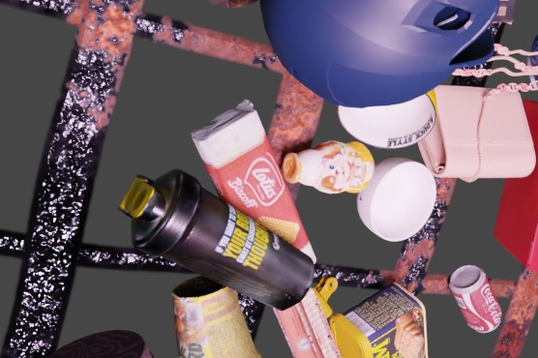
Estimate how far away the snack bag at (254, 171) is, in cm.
102.9
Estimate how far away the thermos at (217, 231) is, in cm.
96.3
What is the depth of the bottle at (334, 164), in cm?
105.5
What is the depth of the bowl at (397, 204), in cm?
112.8
